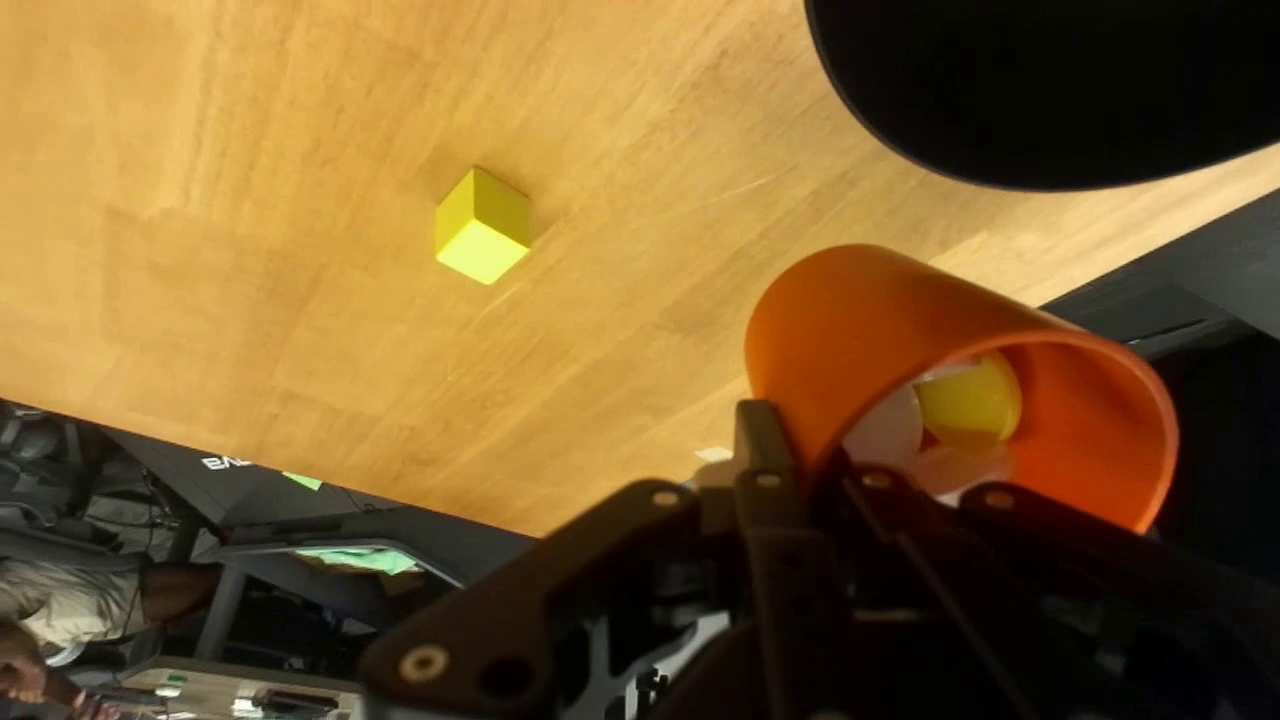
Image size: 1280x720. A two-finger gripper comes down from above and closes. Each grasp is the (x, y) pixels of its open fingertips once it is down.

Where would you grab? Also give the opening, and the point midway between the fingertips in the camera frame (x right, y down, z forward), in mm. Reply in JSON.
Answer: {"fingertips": [[431, 183], [535, 244]], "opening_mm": 54, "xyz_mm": [-70, -67, 329]}

